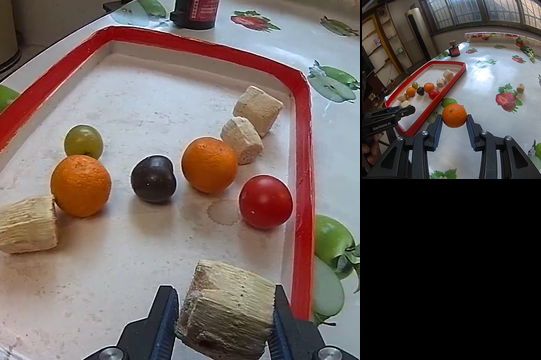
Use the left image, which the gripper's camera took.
Where along the depth axis is the red tray at [302, 194], counting from the camera in cm? Answer: 19.8 cm.
Teleop here, how wide is the dark plum at [153, 178] so I can set the jaws in cm? Answer: 2.6 cm.
Could you tell me the width of the red tomato at [266, 202] in cm? Answer: 3.2 cm.
